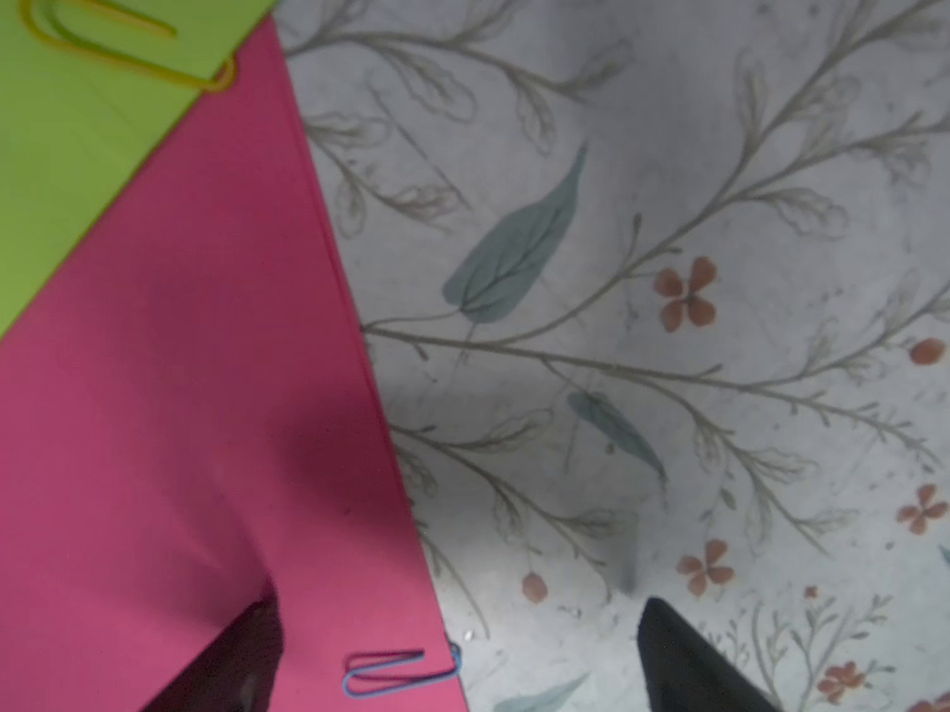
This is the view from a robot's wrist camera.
Which way is the blue paperclip @ (399, 674), left or right of the gripper jaws? Answer in a sentence. The blue paperclip @ (399, 674) is positioned to the gripper's left.
Is the gap between the fingertips and the yellow paperclip @ (119, 60) smaller than 20 cm? (yes/no) yes
